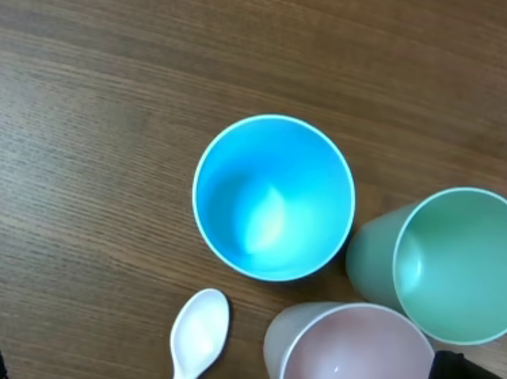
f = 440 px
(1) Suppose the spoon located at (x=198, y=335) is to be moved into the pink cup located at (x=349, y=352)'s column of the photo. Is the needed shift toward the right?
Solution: yes
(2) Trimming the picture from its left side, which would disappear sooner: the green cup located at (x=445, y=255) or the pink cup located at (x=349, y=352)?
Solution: the pink cup
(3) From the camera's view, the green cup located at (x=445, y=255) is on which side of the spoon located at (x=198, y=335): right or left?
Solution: right
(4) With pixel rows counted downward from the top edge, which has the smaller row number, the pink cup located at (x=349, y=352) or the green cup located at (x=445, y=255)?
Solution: the green cup
